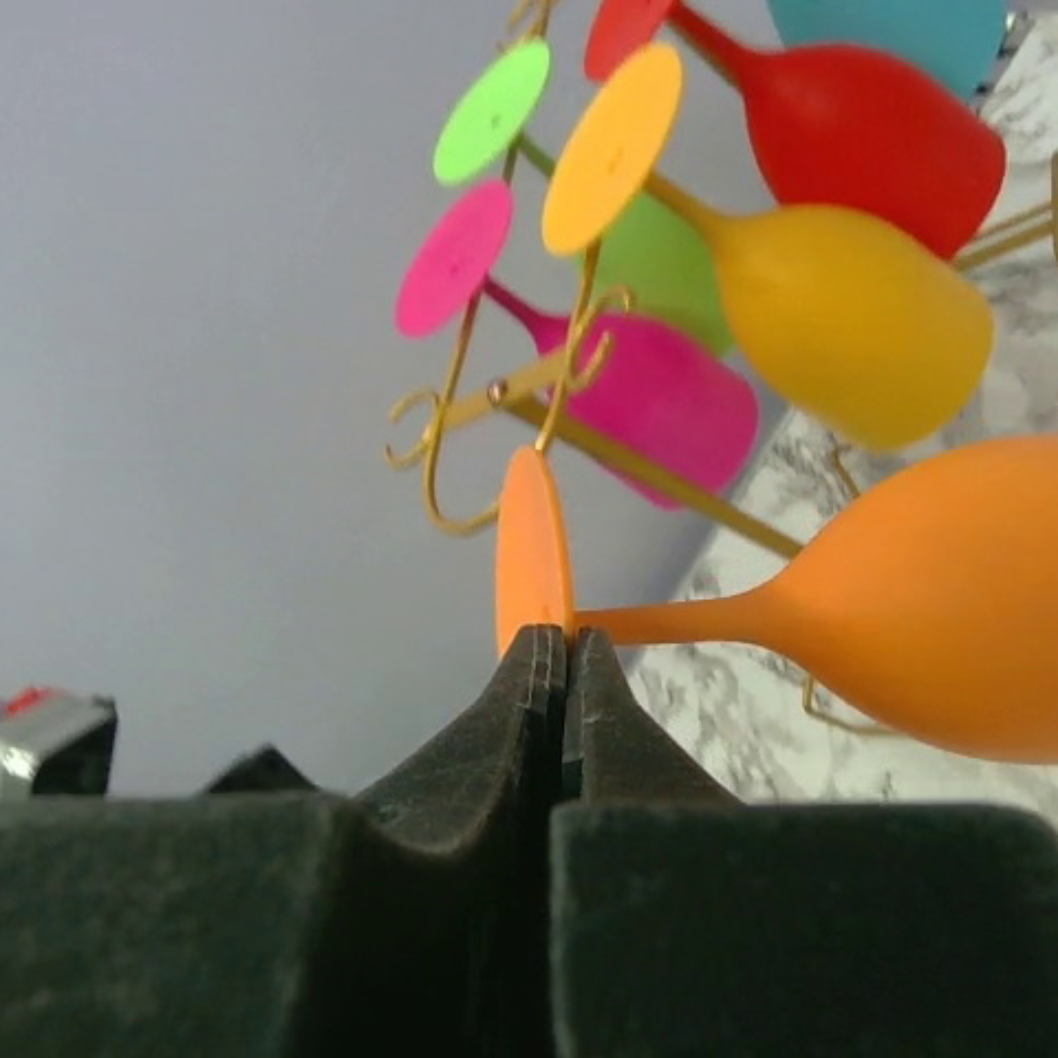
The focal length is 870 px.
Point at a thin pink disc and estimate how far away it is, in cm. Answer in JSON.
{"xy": [457, 254], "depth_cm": 36.3}
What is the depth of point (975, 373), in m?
0.34
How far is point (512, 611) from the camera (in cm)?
18.1
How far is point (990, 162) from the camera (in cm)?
35.9
